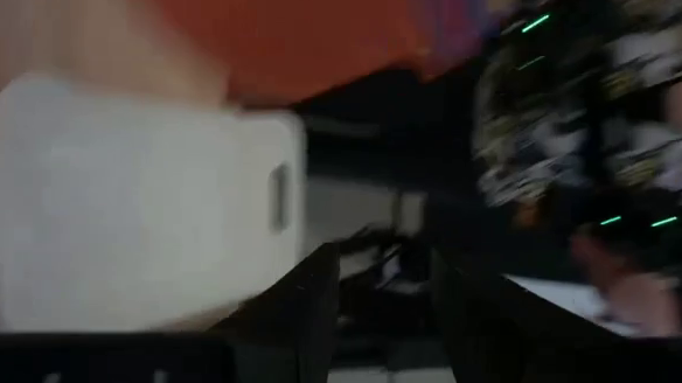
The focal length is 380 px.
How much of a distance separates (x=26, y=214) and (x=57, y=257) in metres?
0.028

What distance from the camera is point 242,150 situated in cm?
31.3

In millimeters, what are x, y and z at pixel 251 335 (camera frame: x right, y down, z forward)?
(-13, 21, 56)

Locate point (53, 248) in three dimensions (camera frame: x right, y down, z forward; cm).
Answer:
(-15.5, 3.1, 20.7)

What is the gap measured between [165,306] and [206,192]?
0.275 feet

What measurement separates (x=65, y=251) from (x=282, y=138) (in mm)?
185

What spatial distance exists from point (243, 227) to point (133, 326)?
10.5 centimetres

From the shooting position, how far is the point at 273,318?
6.2 centimetres

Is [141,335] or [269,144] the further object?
[269,144]

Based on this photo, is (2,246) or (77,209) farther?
(77,209)

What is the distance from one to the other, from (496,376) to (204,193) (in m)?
0.252

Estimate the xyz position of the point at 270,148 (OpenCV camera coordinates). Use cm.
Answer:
(-6.2, -3.7, 33.4)

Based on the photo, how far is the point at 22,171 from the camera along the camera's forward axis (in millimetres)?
196

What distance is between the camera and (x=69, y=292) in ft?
0.698

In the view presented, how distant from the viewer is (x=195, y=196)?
27.5cm

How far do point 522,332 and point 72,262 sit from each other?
9.40 inches

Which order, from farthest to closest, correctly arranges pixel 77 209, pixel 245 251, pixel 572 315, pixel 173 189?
pixel 245 251, pixel 173 189, pixel 77 209, pixel 572 315

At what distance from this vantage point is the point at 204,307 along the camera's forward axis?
0.929 feet

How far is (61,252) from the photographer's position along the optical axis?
210 millimetres

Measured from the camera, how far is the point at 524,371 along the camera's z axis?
0.189 feet

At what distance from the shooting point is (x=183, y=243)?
270 millimetres

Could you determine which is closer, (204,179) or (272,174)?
(204,179)

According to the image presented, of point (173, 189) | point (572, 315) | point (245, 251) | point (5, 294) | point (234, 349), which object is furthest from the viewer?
point (245, 251)
